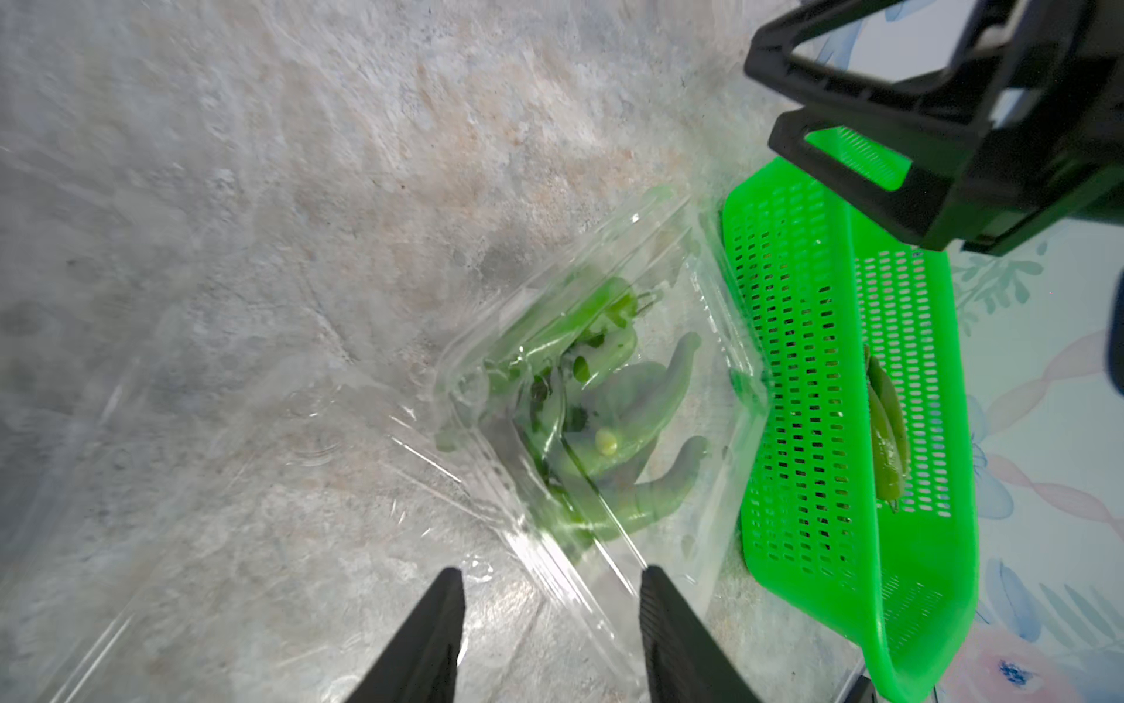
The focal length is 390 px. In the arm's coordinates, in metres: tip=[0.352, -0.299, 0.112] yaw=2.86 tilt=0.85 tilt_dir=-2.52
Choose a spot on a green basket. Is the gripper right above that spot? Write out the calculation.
Green basket: at (837, 289)
Where the gripper would land: (427, 511)
Offset right in the image: about 0.210 m
Offset up in the image: about 0.111 m
Image right, in the arm's axes = (cos(yaw), sin(yaw)) = (cos(2.86), sin(2.86)) = (-0.961, 0.278)
Image up, in the arm's axes = (-sin(yaw), cos(yaw)) = (-0.278, -0.961)
Move = offset right * image right + offset up * image up = 0.210 * (-0.961, 0.278) + 0.111 * (-0.278, -0.961) = (-0.233, -0.048) m
New position = tip + move = (0.352, -0.299) + (-0.233, -0.048) = (0.119, -0.347) m
Distance to move = sqrt((-0.233)^2 + (-0.048)^2) = 0.238 m
Lined up (within 0.02 m)? 0.238 >= 0.02, so no
